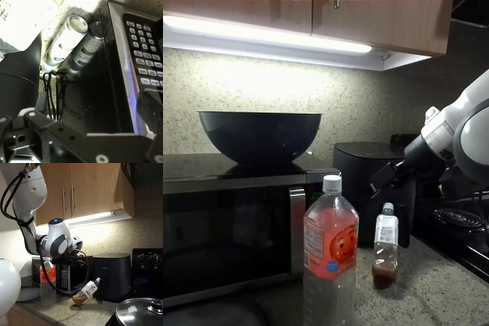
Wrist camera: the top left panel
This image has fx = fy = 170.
> How much farther into the scene does the spot at (38, 66) lie than the spot at (127, 145)? Give it in cm. Format: JSON
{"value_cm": 26.7}
> For this image, determine the depth of the slim can located at (66, 40). Give it in cm. Format: JSON
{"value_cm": 37.2}
> Say how far the slim can located at (66, 40) is from the spot at (152, 60). Give it in cm. Format: JSON
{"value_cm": 18.1}
> Please determine whether the spot at (128, 116) is closer to the camera than the spot at (121, 57). Format: JSON
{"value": true}
> Distance, the spot at (20, 43) to the spot at (2, 89)? Give it in cm. Format: JSON
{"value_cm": 8.4}
> Please verify whether the lens is less than 38 cm from the spot at (2, 89). Format: JSON
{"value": true}
> How much farther off is the spot at (152, 60) than the spot at (20, 43)? Give it in cm. Format: JSON
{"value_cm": 5.3}
